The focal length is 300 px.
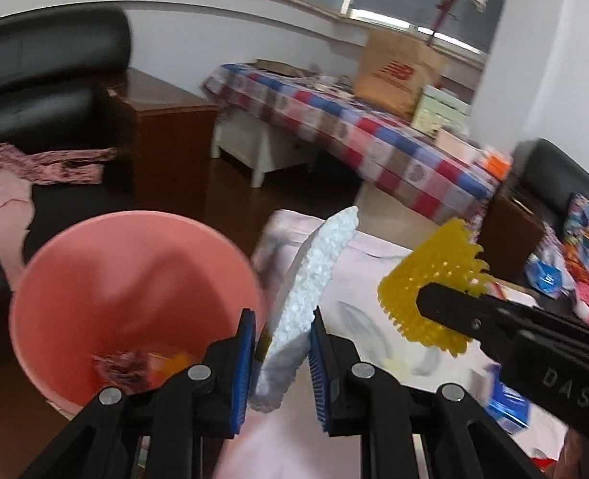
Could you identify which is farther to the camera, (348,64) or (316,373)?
(348,64)

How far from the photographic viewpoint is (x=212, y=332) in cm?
33.7

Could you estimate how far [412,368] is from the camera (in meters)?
0.269

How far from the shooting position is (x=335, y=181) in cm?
170.4

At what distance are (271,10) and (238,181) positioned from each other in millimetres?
935

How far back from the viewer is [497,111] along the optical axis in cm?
102.9

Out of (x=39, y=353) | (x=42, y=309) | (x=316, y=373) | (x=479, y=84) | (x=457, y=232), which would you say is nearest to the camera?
(x=316, y=373)

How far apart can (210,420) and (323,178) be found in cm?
169.5

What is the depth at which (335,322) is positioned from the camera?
0.961 feet

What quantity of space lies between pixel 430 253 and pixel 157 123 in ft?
1.735

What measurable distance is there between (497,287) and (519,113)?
45.25 inches

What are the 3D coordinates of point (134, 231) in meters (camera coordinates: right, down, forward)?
(-0.176, -0.010, 0.290)

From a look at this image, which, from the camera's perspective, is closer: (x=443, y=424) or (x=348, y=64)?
(x=443, y=424)

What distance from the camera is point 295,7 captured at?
1250 millimetres

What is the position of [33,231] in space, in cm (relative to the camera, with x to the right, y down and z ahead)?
(-49.9, -1.8, 40.0)

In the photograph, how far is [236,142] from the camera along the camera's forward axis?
55.78 inches

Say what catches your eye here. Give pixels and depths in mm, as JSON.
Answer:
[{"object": "pink bucket", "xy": [92, 263], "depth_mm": 269}]

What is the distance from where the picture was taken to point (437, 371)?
27.2cm
